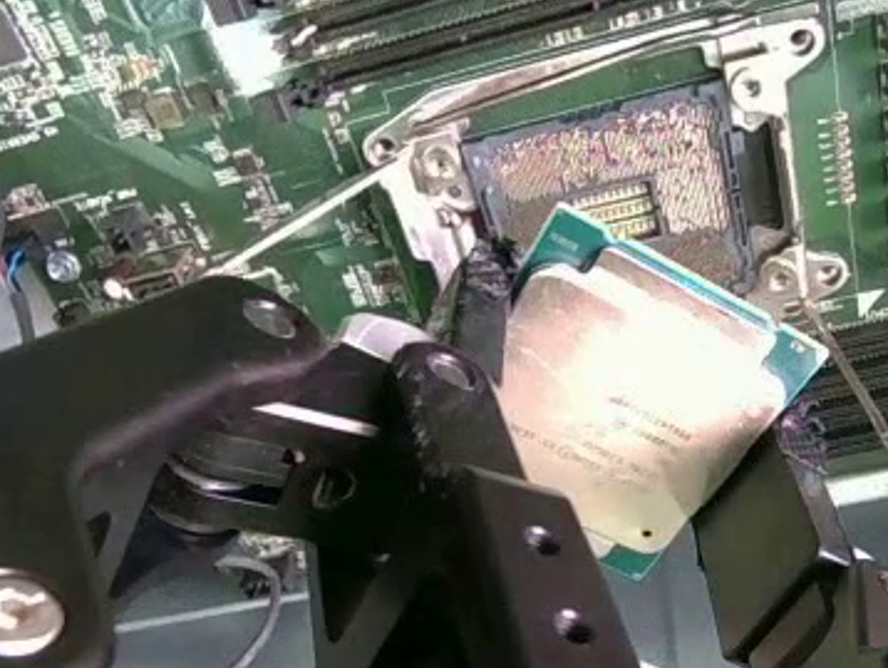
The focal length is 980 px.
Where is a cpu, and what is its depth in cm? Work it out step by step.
Position in the image: (651, 388)
Endpoints: (514, 282), (733, 469)
Size in pixels = √((733 - 514)² + (469 - 282)²) = 288 px
Physical size ≈ 4.4 cm
Depth = focal length · physical size / size in pixels = 980 · 4.4 / 288 = 15.0 cm
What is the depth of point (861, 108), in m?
0.21
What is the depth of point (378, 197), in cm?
22.9
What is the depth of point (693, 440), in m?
0.15
